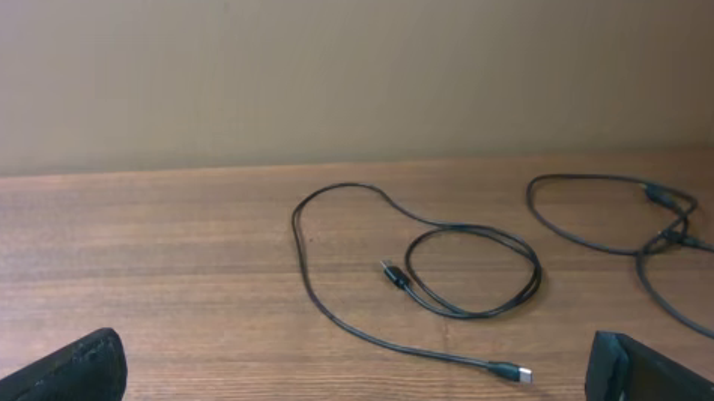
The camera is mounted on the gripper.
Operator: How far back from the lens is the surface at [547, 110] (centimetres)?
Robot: 61.0
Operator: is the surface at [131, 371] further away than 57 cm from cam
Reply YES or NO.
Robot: NO
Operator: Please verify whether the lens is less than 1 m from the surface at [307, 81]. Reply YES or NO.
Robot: YES
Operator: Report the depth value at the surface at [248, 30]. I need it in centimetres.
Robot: 56.6
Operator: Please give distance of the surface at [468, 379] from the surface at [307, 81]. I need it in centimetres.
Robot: 40.2
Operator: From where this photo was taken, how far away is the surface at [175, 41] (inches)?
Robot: 22.5
